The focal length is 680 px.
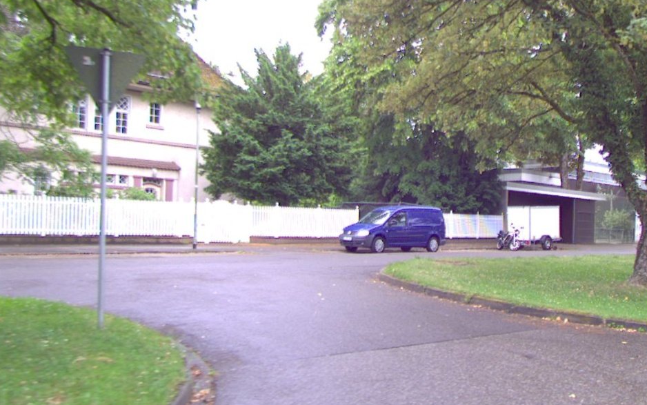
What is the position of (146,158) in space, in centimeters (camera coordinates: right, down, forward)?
(-816, -195, 3289)

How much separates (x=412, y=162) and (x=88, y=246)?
62.7 ft

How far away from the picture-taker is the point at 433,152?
3656cm

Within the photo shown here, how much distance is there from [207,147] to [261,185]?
4641mm

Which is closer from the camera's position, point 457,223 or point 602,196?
point 457,223

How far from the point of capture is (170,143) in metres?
33.7

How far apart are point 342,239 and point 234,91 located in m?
9.20

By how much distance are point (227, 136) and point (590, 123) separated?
17.7 meters

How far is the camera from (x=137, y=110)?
32.8 meters

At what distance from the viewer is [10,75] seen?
30.1 ft

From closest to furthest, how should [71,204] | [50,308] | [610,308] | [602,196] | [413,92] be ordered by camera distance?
[50,308]
[610,308]
[413,92]
[71,204]
[602,196]

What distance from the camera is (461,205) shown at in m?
35.9

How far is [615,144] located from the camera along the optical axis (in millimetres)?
13934

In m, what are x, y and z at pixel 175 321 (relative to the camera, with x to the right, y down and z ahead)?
(-1.92, 1.50, 9.10)

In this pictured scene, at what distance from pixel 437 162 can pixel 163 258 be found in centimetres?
2062

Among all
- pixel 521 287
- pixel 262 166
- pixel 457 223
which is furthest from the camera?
pixel 457 223

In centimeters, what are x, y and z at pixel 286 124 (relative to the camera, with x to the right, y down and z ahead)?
(-161, -337, 3130)

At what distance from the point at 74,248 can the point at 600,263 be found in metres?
15.6

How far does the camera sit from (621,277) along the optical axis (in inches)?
654

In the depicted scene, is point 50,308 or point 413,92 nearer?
point 50,308

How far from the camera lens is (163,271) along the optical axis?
14.3m

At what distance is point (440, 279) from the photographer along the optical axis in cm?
1343

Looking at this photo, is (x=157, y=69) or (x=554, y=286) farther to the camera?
(x=554, y=286)
